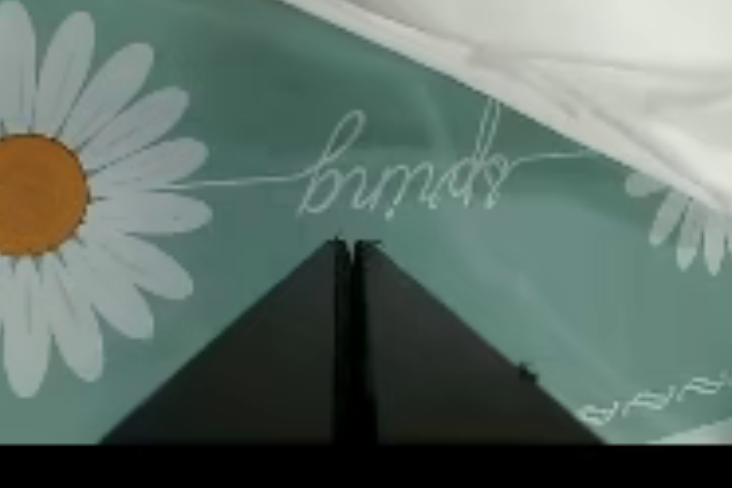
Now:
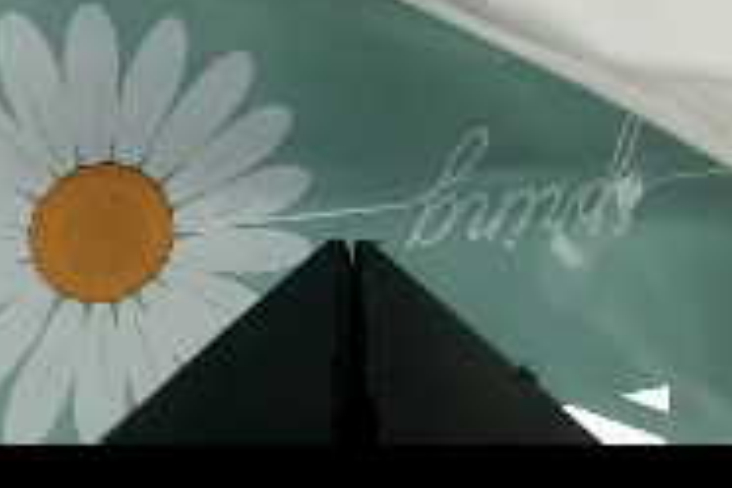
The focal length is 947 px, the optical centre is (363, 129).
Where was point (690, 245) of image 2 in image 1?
[556, 218]
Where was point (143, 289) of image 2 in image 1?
[62, 246]
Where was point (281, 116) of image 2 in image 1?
[179, 97]
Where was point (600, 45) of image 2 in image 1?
[457, 41]
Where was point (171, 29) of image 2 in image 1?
[80, 21]
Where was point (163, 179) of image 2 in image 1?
[76, 149]
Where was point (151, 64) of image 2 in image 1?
[64, 52]
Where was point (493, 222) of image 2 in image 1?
[374, 193]
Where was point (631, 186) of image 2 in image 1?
[497, 165]
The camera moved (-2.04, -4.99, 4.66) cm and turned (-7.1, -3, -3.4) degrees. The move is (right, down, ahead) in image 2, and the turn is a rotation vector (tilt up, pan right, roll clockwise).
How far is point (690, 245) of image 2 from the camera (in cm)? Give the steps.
Same point in image 1: (556, 218)
Lens distortion: small
With the camera's turn undone = (556, 218) rotated by (7.1, 3, 3.4) degrees = (605, 114)
Disparity in y = 114 - 245 = -131 px
Pixels from centre = 114 - 129 = -15 px
Depth = (focal length · move down - pixels from centre · move ahead) / disparity = (947 · (-4.99) - (-15) · 4.66) / (-131) = (-4725.53 - (-69.9)) / (-131) = -4655.63 / (-131) = 35.5 cm
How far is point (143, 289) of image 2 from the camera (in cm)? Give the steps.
Same point in image 1: (62, 246)
Lens distortion: small
With the camera's turn undone = (62, 246) rotated by (7.1, 3, 3.4) degrees = (115, 111)
Disparity in y = 111 - 289 = -178 px
Pixels from centre = 111 - 129 = -18 px
Depth = (focal length · move down - pixels from centre · move ahead) / disparity = (947 · (-4.99) - (-18) · 4.66) / (-178) = (-4725.53 - (-83.88)) / (-178) = -4641.65 / (-178) = 26.1 cm
